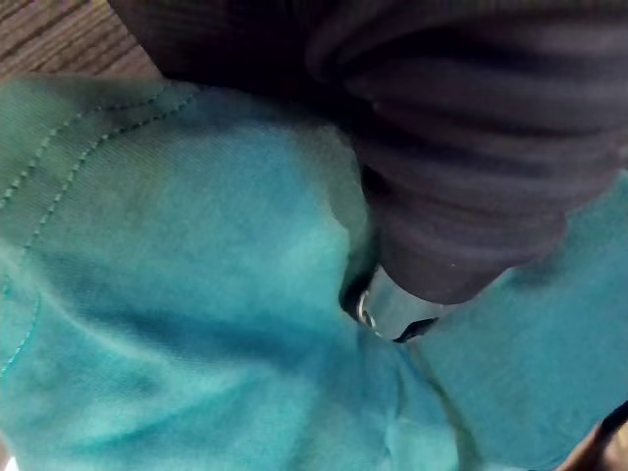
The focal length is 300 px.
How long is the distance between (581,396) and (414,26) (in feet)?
0.394

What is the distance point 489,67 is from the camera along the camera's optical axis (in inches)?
1.78

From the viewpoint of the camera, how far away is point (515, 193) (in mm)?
61

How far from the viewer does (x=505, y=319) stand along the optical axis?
0.333 ft

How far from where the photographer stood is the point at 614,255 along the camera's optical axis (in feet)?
0.343

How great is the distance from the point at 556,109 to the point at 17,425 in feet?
0.485

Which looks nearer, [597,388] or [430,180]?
[430,180]

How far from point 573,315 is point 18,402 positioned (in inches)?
6.88

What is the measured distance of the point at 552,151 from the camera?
0.055 meters

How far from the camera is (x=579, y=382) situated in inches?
3.93

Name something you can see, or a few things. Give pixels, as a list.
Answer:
- teal garment (197, 275)

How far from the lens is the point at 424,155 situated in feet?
0.191

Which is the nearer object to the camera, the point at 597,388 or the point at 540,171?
the point at 540,171

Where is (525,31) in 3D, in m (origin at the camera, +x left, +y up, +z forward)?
(-0.027, 0.028, 0.040)

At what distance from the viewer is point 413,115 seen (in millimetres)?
61

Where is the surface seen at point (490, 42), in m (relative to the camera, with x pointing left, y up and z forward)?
(-0.024, 0.029, 0.043)

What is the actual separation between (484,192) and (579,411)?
0.293ft
